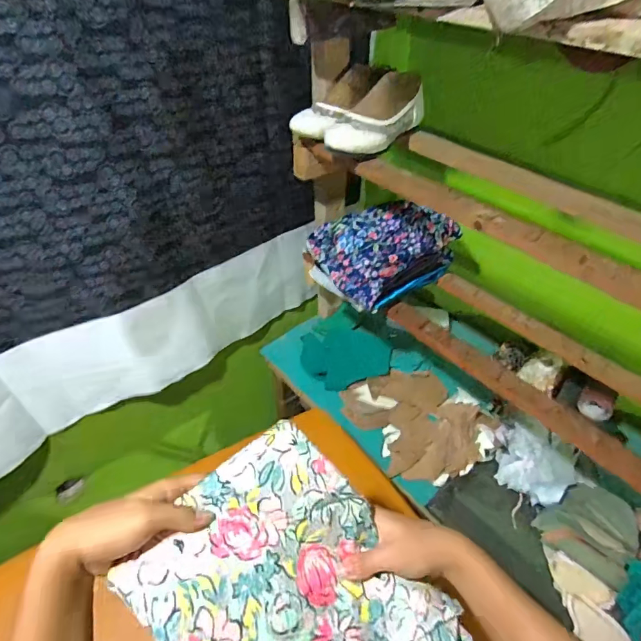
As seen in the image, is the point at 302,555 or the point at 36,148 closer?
the point at 302,555

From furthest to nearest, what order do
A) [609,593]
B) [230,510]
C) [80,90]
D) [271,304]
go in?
[271,304] > [609,593] > [80,90] > [230,510]

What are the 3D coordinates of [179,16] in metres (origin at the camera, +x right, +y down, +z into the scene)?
(-0.205, -0.442, 0.617)

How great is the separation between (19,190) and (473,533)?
92.6cm

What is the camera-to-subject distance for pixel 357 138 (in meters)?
0.65

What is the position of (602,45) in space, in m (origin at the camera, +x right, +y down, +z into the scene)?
(0.260, -0.254, 0.391)

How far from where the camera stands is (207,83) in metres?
0.70

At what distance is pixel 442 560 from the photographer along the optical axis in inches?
14.61

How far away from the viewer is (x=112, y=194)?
66.5 cm

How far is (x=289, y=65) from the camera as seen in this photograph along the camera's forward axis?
76.5 centimetres

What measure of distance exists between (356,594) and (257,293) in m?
0.73

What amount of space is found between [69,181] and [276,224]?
16.23 inches

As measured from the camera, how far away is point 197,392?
1.11 m

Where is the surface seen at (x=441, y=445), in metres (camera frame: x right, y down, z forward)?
(0.245, 0.253, 0.858)

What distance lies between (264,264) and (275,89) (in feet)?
1.19

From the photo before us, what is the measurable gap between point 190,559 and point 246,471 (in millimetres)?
76

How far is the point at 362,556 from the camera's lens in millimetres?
369

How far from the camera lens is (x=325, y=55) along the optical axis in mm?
754

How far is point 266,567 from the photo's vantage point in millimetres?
340

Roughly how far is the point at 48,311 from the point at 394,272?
1.951 ft

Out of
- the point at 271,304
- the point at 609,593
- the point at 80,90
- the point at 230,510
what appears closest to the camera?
the point at 230,510

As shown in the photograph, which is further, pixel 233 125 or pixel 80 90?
pixel 233 125
